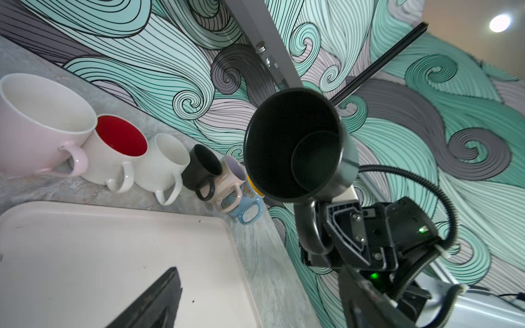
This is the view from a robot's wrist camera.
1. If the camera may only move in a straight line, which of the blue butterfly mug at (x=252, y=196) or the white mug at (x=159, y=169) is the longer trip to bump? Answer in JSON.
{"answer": "the blue butterfly mug"}
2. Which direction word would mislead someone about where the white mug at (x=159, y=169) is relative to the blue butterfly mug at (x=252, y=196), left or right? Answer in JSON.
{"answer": "right"}
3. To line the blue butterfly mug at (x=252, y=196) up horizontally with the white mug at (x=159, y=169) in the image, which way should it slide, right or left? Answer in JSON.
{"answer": "left"}
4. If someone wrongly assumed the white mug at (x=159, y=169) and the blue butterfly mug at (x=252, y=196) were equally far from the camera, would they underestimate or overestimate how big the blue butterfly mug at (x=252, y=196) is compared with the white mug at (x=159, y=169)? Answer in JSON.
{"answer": "underestimate"}
